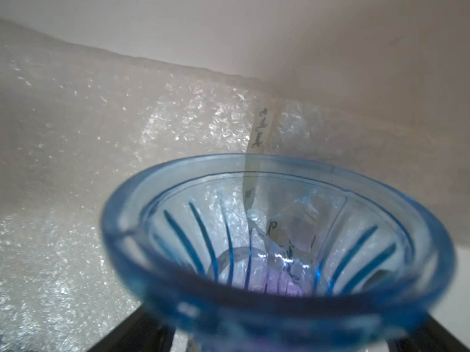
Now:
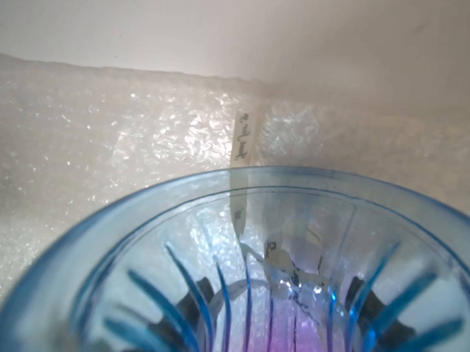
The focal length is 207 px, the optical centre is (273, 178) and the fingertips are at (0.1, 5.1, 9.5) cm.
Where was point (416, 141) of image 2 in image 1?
[401, 145]
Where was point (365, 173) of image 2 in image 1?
[359, 170]
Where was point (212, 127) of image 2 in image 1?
[232, 118]
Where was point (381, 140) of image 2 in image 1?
[374, 141]
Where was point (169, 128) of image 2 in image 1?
[196, 115]
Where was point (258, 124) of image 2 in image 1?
[274, 118]
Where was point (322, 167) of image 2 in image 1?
[324, 161]
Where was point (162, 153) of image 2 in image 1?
[188, 137]
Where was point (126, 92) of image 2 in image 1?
[161, 82]
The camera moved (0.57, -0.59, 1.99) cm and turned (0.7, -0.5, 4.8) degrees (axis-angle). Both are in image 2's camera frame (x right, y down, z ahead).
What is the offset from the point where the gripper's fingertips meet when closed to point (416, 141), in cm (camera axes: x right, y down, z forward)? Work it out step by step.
Same point in image 1: (401, 145)
Lens distortion: small
Without the rotation = (401, 145) rotated by (-0.7, 0.5, -4.8) degrees = (400, 137)
Parallax in x = 400 − 416 = -16 px
Pixels from centre = 400 − 273 = 127 px
Depth = (focal length × move right − pixels from centre × move ahead) ÷ parallax = (207 × 0.57 − 127 × 1.99) ÷ (-16) = (117.99 − 252.73) ÷ (-16) = -134.74 ÷ (-16) = 8.4 cm
Right of the camera = (x − centre x) × depth ÷ focal length = (416 − 273) × 8.4 ÷ 207 = 5.8 cm
Down from the camera = (y − centre y) × depth ÷ focal length = (141 − 178) × 8.4 ÷ 207 = -1.5 cm
Offset = (right, down, depth) − fingertips = (5.8, -1.5, 8.4) − (0.1, 5.1, 9.5) = (5.7, -6.6, -1.1) cm
Between the fingers? no
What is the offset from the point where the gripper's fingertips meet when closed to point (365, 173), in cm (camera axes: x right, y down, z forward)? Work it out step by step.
Same point in image 1: (359, 170)
Lens distortion: small, but non-square pixels can throw off triangulation
Depth by eye ≈ 9.7 cm
Right of the camera = (x − centre x) × depth ÷ focal length = (365 − 273) × 9.7 ÷ 207 = 4.3 cm
Down from the camera = (y − centre y) × depth ÷ focal length = (173 − 178) × 9.7 ÷ 207 = -0.2 cm
Offset = (right, down, depth) − fingertips = (4.3, -0.2, 9.7) − (0.1, 5.1, 9.5) = (4.2, -5.3, 0.2) cm
Between the fingers? no
